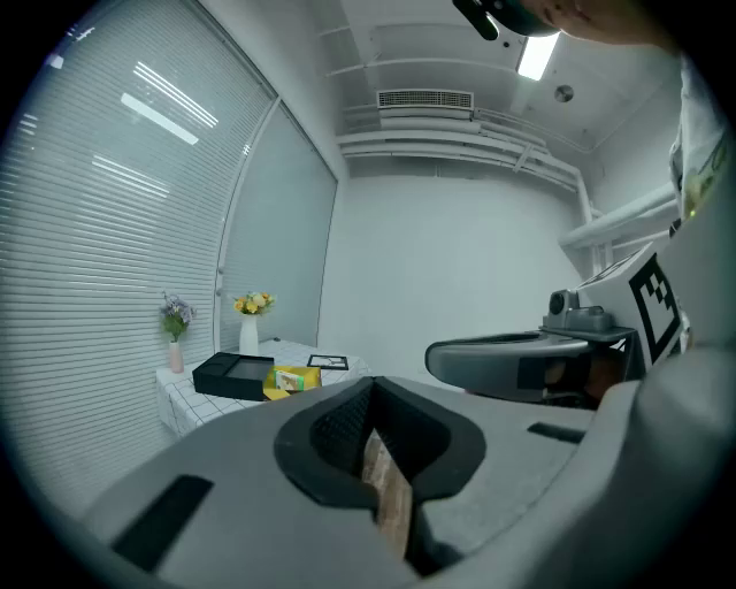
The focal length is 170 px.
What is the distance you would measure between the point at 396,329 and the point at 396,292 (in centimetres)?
38.8

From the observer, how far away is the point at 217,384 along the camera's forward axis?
427mm

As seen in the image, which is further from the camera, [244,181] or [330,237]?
[330,237]

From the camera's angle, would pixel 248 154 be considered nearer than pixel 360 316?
Yes

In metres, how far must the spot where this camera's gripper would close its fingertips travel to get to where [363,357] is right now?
1.818

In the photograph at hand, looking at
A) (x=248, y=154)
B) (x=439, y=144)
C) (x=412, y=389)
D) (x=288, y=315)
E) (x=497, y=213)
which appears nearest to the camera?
(x=412, y=389)

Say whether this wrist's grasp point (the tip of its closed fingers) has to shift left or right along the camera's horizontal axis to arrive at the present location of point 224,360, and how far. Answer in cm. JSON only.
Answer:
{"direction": "left", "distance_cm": 56.9}

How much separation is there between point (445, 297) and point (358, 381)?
5.943 ft

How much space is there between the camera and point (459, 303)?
1.694m

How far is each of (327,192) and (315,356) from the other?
1.579 meters

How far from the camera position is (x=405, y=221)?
186.7 cm

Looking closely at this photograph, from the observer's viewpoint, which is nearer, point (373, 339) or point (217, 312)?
point (217, 312)

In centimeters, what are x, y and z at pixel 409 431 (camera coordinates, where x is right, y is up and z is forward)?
(1.9, -6.5, 6.8)

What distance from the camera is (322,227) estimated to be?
166.5cm

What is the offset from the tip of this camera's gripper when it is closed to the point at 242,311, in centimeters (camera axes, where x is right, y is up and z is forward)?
(-60.7, -2.8, 60.5)

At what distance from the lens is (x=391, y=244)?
1869 millimetres

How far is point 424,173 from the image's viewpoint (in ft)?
6.185

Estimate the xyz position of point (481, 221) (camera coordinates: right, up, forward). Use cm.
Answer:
(129.5, 83.7, 171.5)

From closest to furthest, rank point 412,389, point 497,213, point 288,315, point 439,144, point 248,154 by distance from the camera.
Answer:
point 412,389 → point 248,154 → point 288,315 → point 439,144 → point 497,213

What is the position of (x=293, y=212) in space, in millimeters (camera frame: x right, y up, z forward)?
(-580, 634, 1214)

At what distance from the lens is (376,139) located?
1.604 metres

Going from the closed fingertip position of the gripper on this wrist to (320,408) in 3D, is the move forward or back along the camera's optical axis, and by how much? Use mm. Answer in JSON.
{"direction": "back", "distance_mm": 45}

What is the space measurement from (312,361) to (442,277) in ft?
4.889

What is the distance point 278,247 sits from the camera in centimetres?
112.6

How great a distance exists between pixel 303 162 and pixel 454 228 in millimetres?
1650

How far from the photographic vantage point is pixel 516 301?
5.180 ft

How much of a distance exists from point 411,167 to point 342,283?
1.742 meters
